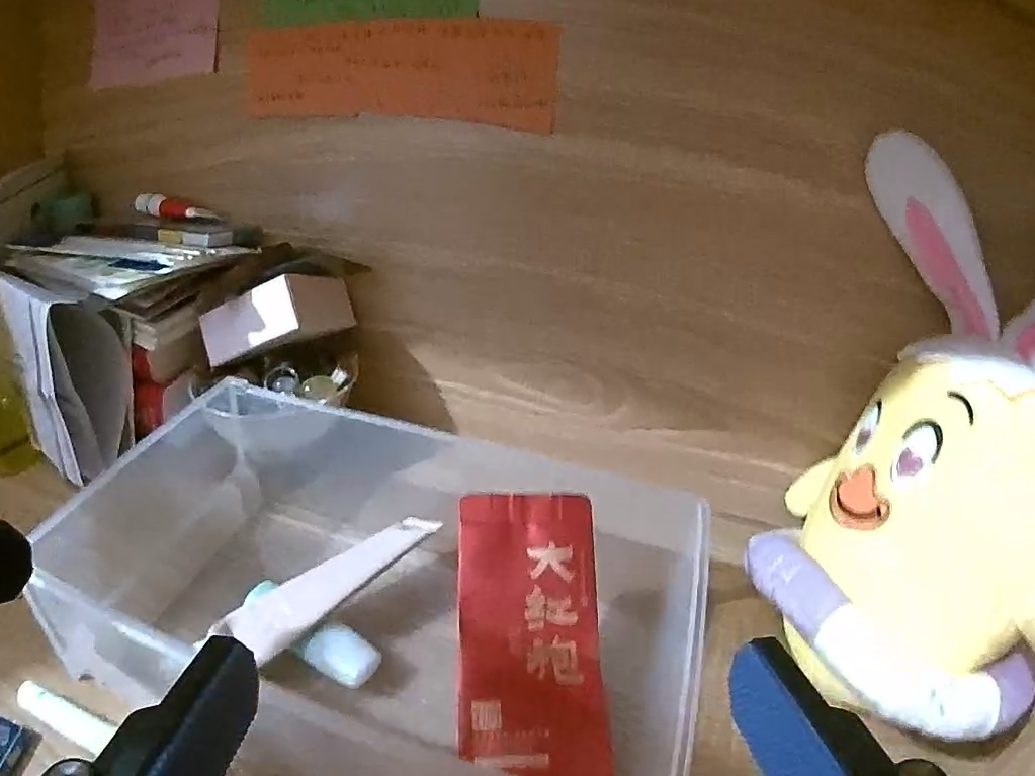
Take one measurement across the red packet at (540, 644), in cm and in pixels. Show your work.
True size ≈ 5.4 cm
Endpoints: (459, 644), (599, 644)
Apparent size = 599 − 459 = 140 px
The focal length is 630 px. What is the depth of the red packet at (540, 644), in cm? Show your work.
Distance from the camera = focal length × true size ÷ apparent size = 630 × 5.4 ÷ 140 = 24.3 cm
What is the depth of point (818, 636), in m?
0.212
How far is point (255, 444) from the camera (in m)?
0.336
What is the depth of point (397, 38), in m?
0.294
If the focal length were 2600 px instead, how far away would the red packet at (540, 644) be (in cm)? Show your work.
Distance from the camera = focal length × true size ÷ apparent size = 2600 × 5.4 ÷ 140 = 100.3 cm
